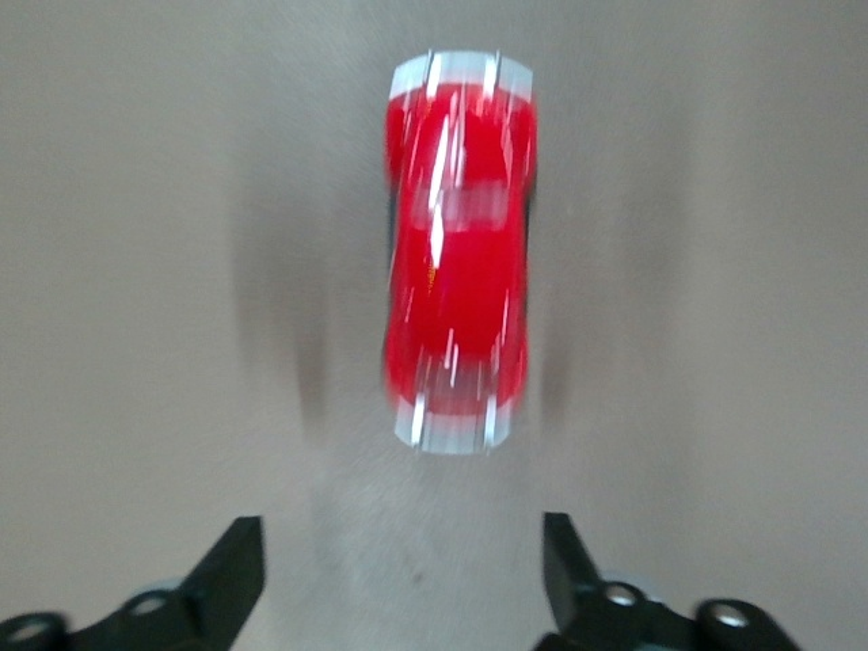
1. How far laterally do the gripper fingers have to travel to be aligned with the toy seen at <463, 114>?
17 millimeters to the right, approximately.
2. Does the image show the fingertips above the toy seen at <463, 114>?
No.
